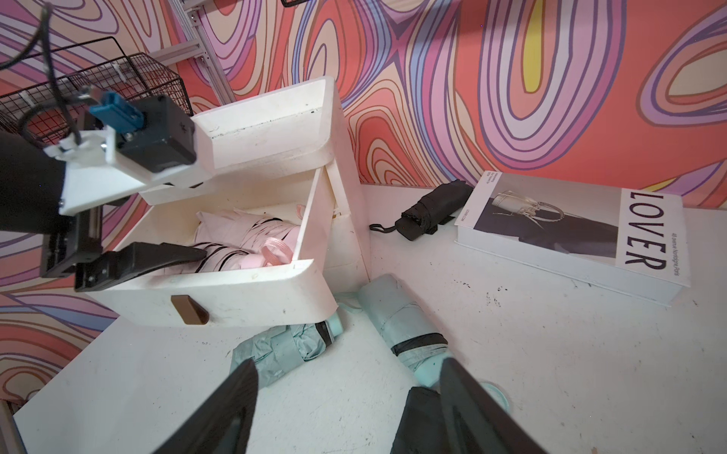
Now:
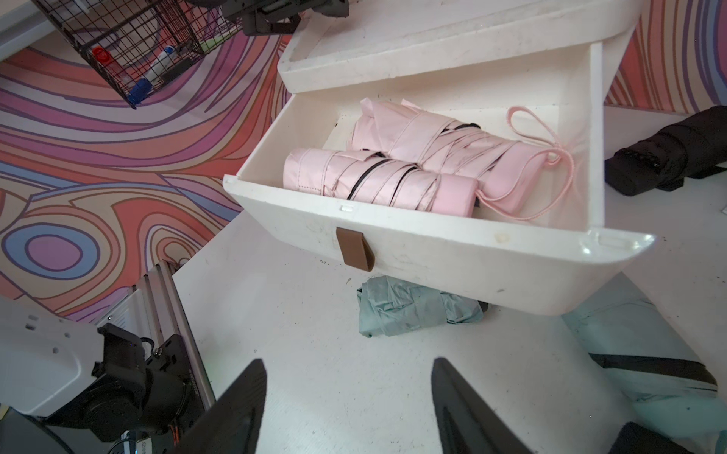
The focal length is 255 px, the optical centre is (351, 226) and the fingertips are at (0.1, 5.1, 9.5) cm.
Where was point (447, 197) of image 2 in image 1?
[247, 264]
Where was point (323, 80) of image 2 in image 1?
[173, 195]
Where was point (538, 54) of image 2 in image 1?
[298, 173]
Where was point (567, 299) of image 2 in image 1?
[312, 304]
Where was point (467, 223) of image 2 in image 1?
[239, 272]
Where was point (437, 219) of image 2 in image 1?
[224, 274]
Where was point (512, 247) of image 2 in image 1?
[259, 279]
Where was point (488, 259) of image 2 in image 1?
[256, 290]
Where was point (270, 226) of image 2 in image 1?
[128, 312]
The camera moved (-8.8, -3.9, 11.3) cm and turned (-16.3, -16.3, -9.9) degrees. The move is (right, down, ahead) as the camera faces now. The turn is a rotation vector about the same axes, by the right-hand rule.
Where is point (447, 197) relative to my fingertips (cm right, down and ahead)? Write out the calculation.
Same point in image 1: (247, 264)
Lens distortion: small
Without the rotation = (247, 264) rotated by (16.3, 16.3, 9.9) degrees = (326, 179)
Parallax in x = 326 − 447 = -121 px
Pixels from centre = 326 − 351 = -25 px
Depth = (focal length × move right − pixels from centre × move ahead) ÷ parallax = (255 × (-8.8) − (-25) × 11.3) ÷ (-121) = (-2244 − (-282.5)) ÷ (-121) = -1961.5 ÷ (-121) = 16.2 cm
Right of the camera ≈ 6.2 cm
Down from the camera ≈ -1.7 cm
From the fingertips = (right, down, depth) − fingertips = (6.2, -1.7, 16.2) − (0.1, 5.1, 9.5) = (6.1, -6.8, 6.7) cm
If I closed now, would that point be between the fingertips? no
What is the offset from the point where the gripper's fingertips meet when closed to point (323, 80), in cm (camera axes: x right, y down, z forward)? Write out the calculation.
Same point in image 1: (173, 195)
Lens distortion: small
Without the rotation = (173, 195) rotated by (16.3, 16.3, 9.9) degrees = (268, 103)
Parallax in x = 268 − 323 = -55 px
Pixels from centre = 268 − 351 = -83 px
Depth = (focal length × move right − pixels from centre × move ahead) ÷ parallax = (255 × (-8.8) − (-83) × 11.3) ÷ (-55) = (-2244 − (-937.9)) ÷ (-55) = -1306.1 ÷ (-55) = 23.7 cm
Right of the camera ≈ -2.5 cm
Down from the camera ≈ -12.7 cm
From the fingertips = (right, down, depth) − fingertips = (-2.5, -12.7, 23.7) − (0.1, 5.1, 9.5) = (-2.6, -17.8, 14.2) cm
If I closed now, would that point be between the fingertips? no
